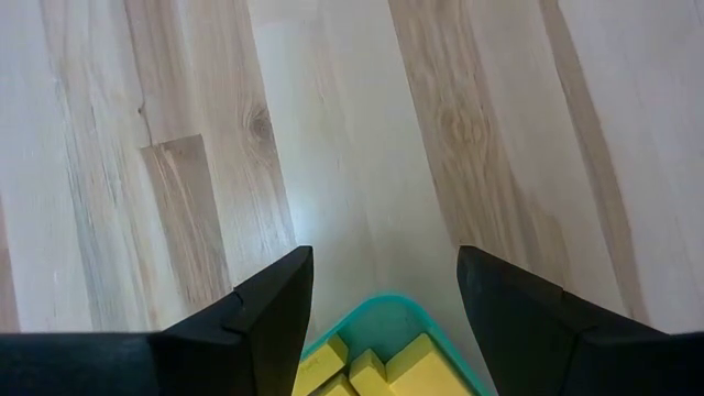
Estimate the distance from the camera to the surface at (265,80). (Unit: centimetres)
about 22.0 cm
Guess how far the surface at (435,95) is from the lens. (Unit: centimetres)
about 21.6 cm
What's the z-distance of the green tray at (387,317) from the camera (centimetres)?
about 20.7 cm
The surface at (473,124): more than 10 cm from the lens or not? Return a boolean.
true
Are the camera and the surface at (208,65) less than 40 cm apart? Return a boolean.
true
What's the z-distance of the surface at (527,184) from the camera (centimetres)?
about 21.0 cm
